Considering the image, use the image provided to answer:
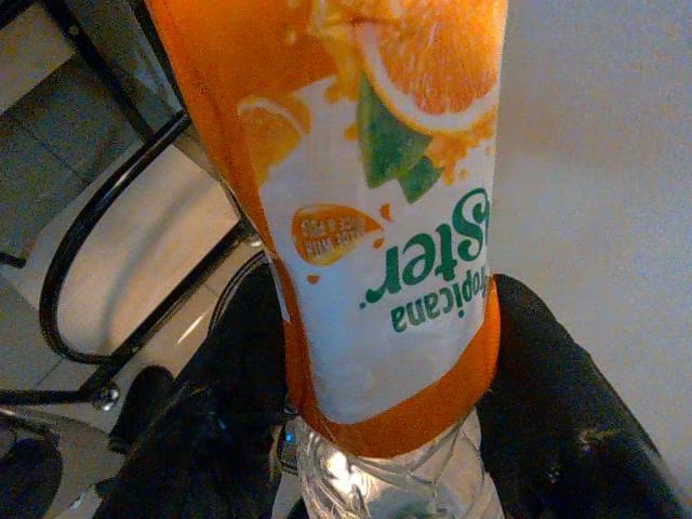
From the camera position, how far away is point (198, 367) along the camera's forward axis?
0.064m

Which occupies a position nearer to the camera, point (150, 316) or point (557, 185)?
point (557, 185)

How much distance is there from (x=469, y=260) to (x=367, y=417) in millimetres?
28

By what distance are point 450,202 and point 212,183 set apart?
64.9 cm

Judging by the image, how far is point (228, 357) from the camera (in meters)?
0.064

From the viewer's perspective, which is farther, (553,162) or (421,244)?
(553,162)

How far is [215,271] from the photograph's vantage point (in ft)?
2.208

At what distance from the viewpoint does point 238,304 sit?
0.073m

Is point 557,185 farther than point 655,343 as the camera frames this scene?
No

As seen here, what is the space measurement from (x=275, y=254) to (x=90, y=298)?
65.8 centimetres

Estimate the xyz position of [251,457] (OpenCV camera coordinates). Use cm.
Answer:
(-1.4, 2.9, 6.3)

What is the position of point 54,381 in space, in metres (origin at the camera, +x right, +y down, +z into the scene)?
(-0.423, 0.179, 0.637)

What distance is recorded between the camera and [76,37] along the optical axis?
53.4cm

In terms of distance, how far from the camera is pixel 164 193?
2.171 ft

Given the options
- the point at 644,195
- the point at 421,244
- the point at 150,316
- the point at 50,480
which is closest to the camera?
the point at 421,244

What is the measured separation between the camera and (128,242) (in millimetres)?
641

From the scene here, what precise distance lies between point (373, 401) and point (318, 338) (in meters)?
0.013

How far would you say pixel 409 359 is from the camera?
0.063m

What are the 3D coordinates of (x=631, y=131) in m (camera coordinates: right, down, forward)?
(0.126, -0.056, 0.194)

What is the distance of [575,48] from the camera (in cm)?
18.3

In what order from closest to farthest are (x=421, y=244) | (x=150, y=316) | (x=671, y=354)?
(x=421, y=244), (x=671, y=354), (x=150, y=316)

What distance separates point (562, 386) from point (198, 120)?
0.063 metres

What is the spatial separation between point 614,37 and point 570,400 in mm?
169
